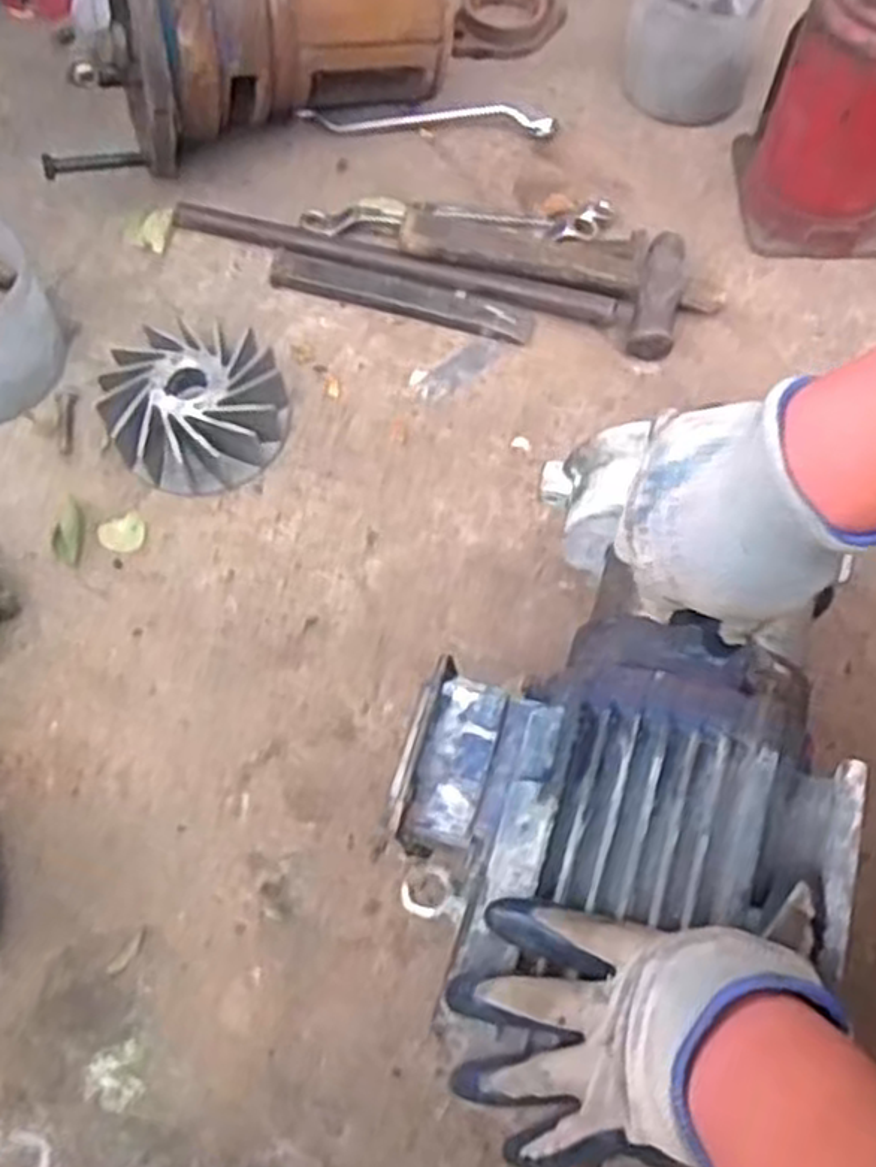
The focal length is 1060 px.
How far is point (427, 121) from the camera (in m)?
0.955
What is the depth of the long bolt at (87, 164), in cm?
87.6
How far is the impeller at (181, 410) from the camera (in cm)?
81.3
